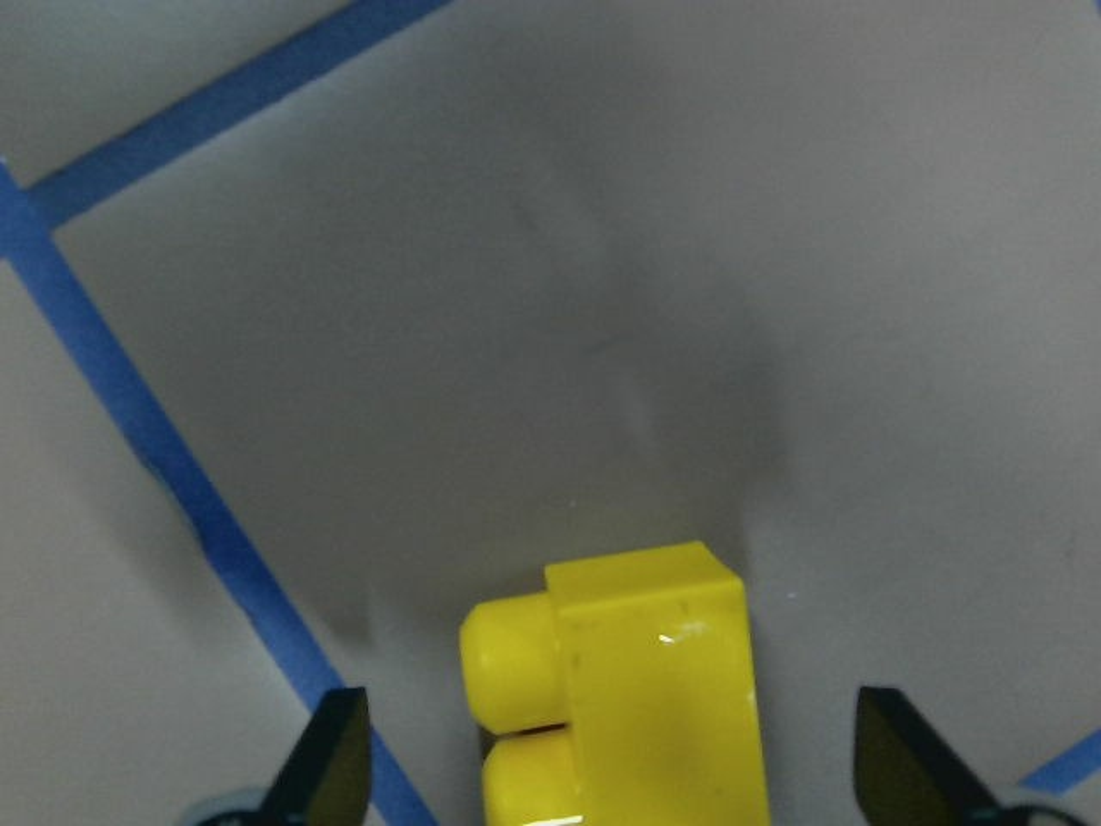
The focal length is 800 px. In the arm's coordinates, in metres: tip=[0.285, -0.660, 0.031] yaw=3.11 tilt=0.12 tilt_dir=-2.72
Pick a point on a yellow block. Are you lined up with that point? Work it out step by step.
Yellow block: pixel (628, 654)
Spot straight below the gripper: (616, 702)
Offset right in the picture ≈ 0.003 m
Offset up in the picture ≈ 0.011 m
Picture right, in the arm's axes = (cos(yaw), sin(yaw)) = (cos(3.11), sin(3.11)) = (-1.000, 0.032)
Picture up, in the arm's axes = (-sin(yaw), cos(yaw)) = (-0.032, -1.000)
Move = offset right × picture right + offset up × picture up = 0.003 × (-1.000, 0.032) + 0.011 × (-0.032, -1.000) = (-0.003, -0.011) m
Target = tip + move = (0.285, -0.660) + (-0.003, -0.011) = (0.282, -0.671) m
Length of the move = √((-0.003)² + (-0.011)²) = 0.011 m
Lined up (within 0.02 m)? 0.011 < 0.02, so yes
